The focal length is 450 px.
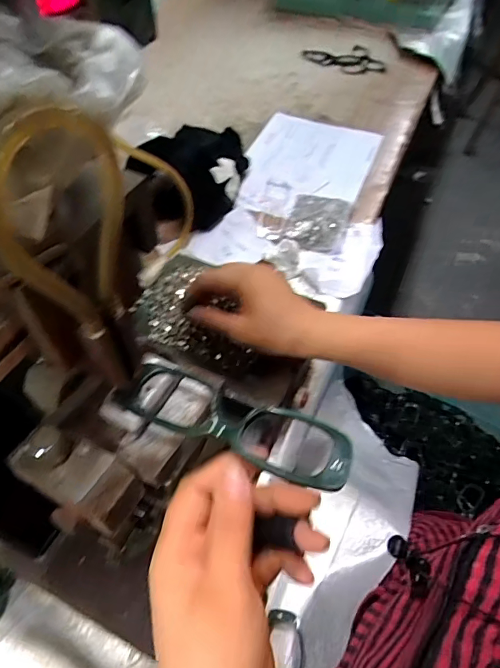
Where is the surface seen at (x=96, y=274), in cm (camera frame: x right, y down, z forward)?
(-7.3, -2.8, 21.4)

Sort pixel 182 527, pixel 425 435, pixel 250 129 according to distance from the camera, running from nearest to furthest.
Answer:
1. pixel 182 527
2. pixel 425 435
3. pixel 250 129

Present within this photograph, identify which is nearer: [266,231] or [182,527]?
[182,527]

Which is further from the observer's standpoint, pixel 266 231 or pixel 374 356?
pixel 266 231

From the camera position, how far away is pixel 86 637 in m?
0.38

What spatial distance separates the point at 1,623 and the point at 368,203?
0.84 metres

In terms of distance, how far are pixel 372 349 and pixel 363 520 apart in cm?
26.6

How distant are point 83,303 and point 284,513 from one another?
15.4cm

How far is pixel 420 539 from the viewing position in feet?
1.76

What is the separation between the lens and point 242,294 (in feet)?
1.35

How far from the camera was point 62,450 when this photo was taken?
0.837 ft

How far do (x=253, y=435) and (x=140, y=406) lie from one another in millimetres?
173

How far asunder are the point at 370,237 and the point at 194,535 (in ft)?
2.02

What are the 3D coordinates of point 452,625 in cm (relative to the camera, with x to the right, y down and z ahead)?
(11.5, 16.6, 25.5)

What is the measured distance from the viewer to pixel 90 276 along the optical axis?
0.21 meters

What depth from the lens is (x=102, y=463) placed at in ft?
0.84

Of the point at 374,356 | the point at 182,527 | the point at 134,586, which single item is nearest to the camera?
the point at 182,527

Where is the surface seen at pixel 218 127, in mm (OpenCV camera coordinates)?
(-147, -974, 2120)

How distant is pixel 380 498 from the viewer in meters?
0.60

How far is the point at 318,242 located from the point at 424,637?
57.8 cm

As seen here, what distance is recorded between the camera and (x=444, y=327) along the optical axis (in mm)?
419

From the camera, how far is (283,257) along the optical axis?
0.68m

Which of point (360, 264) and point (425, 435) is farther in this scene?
point (425, 435)
